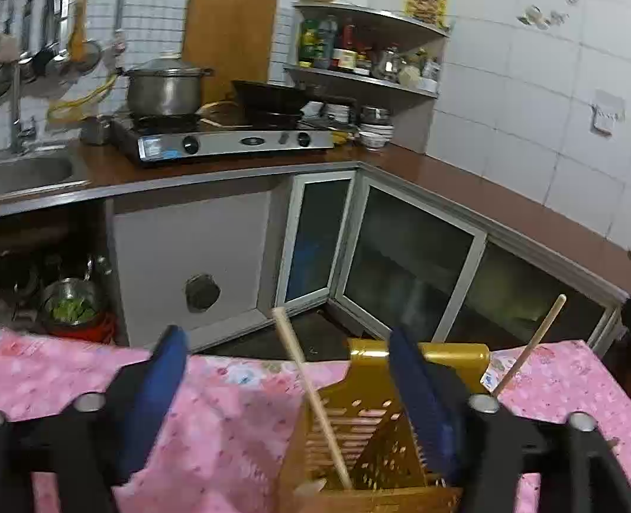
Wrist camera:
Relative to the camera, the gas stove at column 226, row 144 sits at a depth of nine hundred ninety-nine millimetres.
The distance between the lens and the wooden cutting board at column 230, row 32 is one thousand two hundred seventy-nine millimetres.
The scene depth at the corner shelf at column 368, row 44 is one thousand five hundred thirty-five millimetres.
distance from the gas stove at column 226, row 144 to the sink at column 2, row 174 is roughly six hundred seventy-eight millimetres
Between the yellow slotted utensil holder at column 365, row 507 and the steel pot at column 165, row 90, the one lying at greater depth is the steel pot.
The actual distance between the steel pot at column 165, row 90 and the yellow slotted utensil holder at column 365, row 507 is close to one thousand fifty-eight millimetres.
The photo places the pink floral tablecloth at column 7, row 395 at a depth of two hundred fifty-three millimetres.
